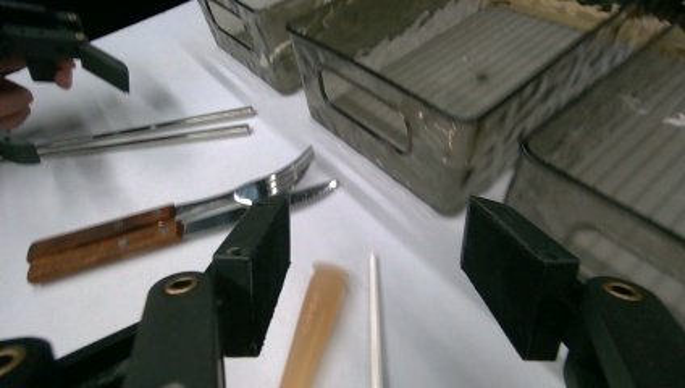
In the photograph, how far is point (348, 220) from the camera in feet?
0.731

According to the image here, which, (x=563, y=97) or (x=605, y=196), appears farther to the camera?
(x=563, y=97)

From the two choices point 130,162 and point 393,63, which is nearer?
point 130,162

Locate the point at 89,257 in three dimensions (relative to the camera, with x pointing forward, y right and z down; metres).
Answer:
(0.221, -0.160, 0.040)

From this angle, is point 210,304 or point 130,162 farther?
point 130,162

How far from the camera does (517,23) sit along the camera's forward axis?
336 mm

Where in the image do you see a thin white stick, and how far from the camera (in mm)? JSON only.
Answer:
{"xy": [374, 322], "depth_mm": 181}

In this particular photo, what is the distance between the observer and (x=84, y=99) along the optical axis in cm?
36.3

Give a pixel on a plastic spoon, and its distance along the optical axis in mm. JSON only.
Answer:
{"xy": [314, 322], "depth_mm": 174}

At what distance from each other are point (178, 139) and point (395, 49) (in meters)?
0.206

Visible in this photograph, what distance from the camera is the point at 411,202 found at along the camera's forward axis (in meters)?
0.224

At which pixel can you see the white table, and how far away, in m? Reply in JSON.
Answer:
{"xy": [104, 201], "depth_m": 0.266}

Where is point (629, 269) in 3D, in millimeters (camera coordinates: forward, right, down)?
(130, 107, 28)

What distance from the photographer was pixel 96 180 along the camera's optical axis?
28.3 cm

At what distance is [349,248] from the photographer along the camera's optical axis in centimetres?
21.0

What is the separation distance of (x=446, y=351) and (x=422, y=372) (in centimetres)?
1.5

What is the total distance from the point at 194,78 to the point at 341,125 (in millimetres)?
198

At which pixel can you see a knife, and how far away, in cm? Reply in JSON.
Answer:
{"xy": [141, 238], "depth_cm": 22.5}

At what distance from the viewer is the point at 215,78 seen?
35.3cm

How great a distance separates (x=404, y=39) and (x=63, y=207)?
313 mm

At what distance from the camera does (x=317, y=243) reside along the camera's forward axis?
215 millimetres

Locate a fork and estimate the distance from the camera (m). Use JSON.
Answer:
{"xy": [170, 217], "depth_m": 0.235}
